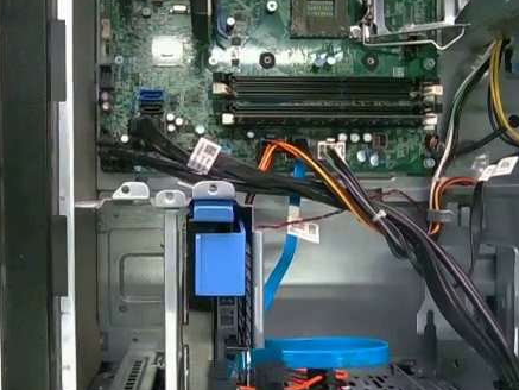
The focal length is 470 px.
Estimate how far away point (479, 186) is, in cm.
27.9
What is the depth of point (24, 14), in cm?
17.7
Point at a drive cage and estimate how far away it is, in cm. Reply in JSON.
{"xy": [220, 264], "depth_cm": 19.6}
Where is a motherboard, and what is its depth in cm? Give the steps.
Location: (312, 18)
Opposite edges: (100, 43), (430, 43)
Size in the image = 430 - 100 = 330 px
Actual size ≈ 23.0 cm
Depth = focal length · actual size / size in the image = 470 · 23.0 / 330 = 32.8 cm
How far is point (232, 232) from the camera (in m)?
0.200
